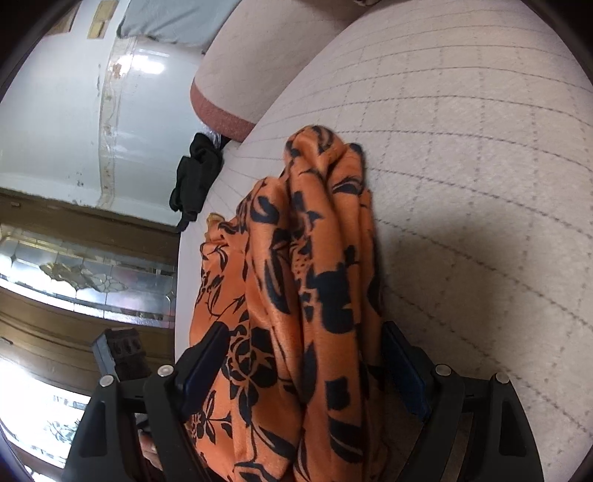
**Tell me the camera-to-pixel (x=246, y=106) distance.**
35.0 cm

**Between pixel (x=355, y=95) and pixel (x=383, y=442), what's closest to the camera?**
pixel (x=383, y=442)

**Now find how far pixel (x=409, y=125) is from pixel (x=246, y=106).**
35.7 cm

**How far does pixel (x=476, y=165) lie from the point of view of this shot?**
7.8 cm

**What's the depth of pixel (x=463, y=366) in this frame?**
6.9 cm

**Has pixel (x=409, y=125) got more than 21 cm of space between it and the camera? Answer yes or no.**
no

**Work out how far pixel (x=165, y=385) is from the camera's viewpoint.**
6.0 cm

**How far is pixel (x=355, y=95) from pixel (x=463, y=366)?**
22.4 cm

